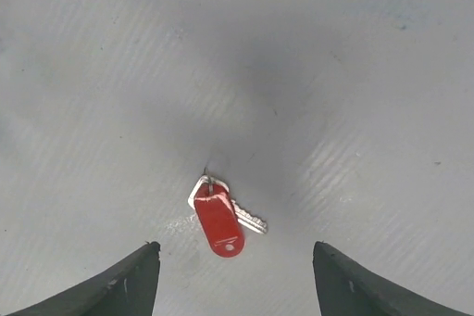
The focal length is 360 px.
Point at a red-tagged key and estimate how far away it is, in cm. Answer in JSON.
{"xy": [218, 223], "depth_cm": 22.1}
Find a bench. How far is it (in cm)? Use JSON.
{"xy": [386, 120], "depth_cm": 20.4}
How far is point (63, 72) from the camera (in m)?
0.203
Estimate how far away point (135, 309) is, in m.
0.112
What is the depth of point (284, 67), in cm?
19.8
